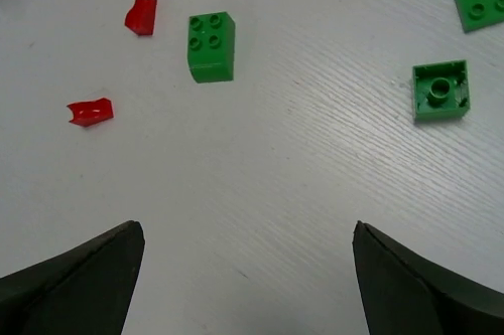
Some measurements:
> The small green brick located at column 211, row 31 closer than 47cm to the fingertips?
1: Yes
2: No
1: Yes
